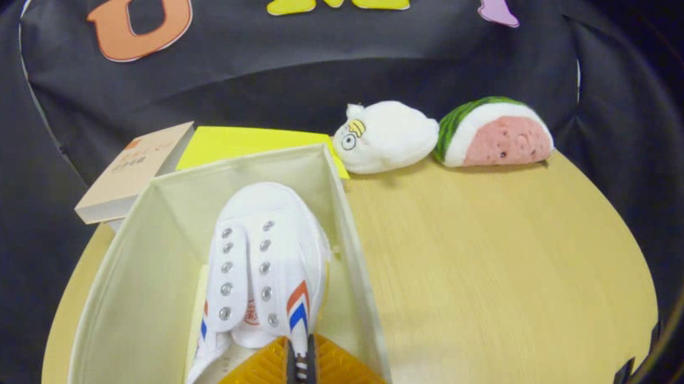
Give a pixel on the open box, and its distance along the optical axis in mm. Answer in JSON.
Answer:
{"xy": [129, 311], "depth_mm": 143}

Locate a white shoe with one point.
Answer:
(262, 261)

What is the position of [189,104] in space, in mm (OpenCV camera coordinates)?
(-363, -267, 556)

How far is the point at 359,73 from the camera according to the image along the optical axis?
600 mm

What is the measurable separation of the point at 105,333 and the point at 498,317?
384 millimetres

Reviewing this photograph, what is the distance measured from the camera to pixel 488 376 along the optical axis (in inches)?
6.86

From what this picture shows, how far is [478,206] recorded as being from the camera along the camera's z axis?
405mm

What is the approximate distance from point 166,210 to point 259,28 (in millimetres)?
522

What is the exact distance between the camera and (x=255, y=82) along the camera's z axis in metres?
0.57

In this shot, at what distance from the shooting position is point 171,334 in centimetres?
18.5

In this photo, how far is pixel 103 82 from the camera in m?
0.43

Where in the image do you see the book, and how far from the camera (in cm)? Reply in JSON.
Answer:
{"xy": [133, 174], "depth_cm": 32.4}

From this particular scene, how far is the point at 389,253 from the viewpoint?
333 mm

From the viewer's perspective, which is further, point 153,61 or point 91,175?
point 91,175

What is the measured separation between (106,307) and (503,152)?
2.001 ft

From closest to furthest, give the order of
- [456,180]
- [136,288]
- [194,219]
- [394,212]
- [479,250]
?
1. [136,288]
2. [194,219]
3. [479,250]
4. [394,212]
5. [456,180]

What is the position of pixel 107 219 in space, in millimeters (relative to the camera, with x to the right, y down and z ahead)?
(-348, 33, 287)

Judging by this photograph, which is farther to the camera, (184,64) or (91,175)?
(91,175)

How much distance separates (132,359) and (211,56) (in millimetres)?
663

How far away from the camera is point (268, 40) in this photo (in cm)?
50.8
